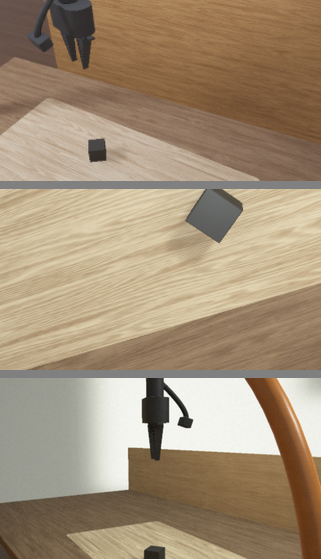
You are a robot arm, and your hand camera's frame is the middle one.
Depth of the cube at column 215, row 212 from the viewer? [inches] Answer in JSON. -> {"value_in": 12.3}
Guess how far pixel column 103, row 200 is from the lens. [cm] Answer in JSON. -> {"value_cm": 37.9}
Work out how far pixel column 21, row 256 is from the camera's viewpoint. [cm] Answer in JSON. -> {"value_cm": 43.1}
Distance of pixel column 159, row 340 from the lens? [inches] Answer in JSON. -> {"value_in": 17.4}
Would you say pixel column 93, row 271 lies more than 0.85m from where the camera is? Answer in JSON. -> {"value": false}
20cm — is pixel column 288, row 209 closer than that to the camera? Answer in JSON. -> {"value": false}
